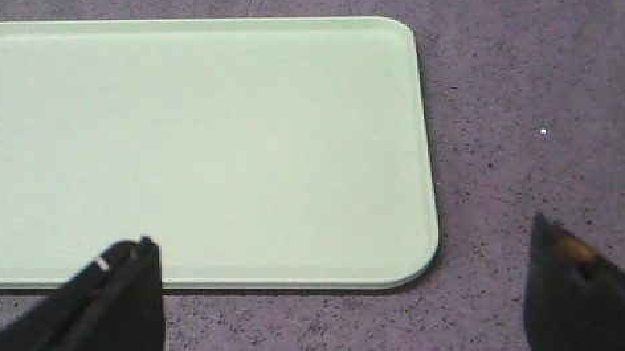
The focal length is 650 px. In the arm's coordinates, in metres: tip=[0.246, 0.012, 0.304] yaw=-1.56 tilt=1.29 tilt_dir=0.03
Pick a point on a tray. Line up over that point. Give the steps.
Tray: pixel (174, 146)
Going straight down, the gripper lands: below the image
Gap right in the image ≈ -0.121 m
Gap up in the image ≈ 0.259 m
Image right, in the arm's axes = (cos(yaw), sin(yaw)) = (cos(-1.56), sin(-1.56)) = (0.011, -1.000)
Image up, in the arm's axes = (-sin(yaw), cos(yaw)) = (1.000, 0.011)
Move = gap right · image right + gap up · image up = -0.121 · (0.011, -1.000) + 0.259 · (1.000, 0.011) = (0.258, 0.124) m
Goal = tip + move = (0.246, 0.012) + (0.258, 0.124) = (0.504, 0.136) m
Distance to move = √(0.258² + 0.124²) = 0.286 m
Lined up before moving (within 0.02 m)? 0.286 ≥ 0.02, so no
